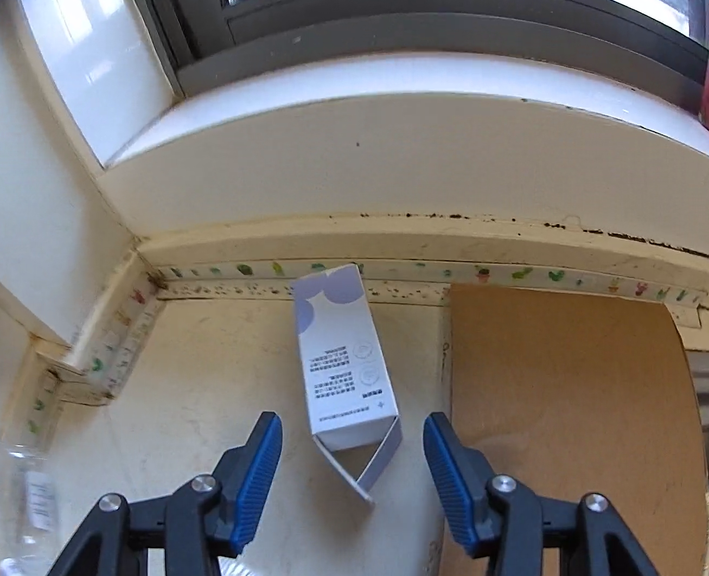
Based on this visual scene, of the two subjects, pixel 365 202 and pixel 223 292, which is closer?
pixel 365 202

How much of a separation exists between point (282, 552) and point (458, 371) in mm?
123

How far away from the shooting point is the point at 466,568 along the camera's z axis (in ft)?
0.30

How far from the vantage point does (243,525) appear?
6.5 cm

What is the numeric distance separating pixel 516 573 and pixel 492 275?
0.537ft

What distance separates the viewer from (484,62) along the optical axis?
164 mm

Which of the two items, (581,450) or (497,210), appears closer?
(581,450)

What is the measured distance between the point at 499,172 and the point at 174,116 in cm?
22.7

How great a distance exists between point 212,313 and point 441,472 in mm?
186

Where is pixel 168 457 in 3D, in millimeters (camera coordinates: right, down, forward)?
(-110, 96, 154)

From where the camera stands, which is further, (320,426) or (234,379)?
(234,379)

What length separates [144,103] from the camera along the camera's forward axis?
20.3cm

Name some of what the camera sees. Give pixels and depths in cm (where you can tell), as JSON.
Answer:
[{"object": "brown board", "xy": [568, 421], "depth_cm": 12.4}, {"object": "window sill", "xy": [406, 139]}]

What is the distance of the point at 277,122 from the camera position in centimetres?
15.0

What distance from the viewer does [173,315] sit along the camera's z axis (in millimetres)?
225

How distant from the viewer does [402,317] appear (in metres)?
0.19

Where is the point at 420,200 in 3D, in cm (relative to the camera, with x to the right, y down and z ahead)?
(3.5, -4.7, 17.3)

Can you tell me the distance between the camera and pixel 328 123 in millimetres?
148
